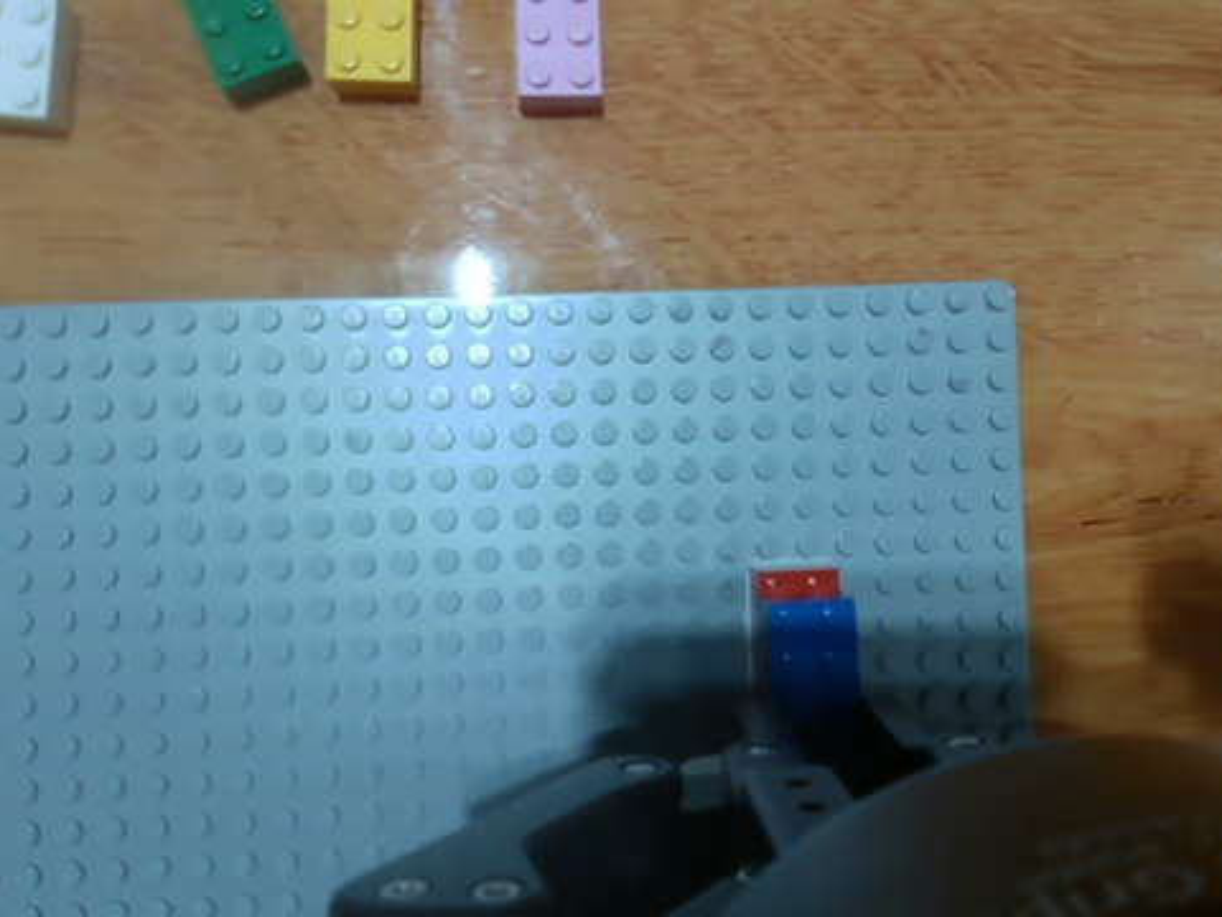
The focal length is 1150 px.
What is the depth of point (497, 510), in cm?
22.6
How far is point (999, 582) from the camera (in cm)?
23.1
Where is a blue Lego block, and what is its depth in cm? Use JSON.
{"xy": [815, 678], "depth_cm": 19.3}
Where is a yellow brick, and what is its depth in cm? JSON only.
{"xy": [372, 62], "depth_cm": 21.8}
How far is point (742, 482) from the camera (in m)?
0.229
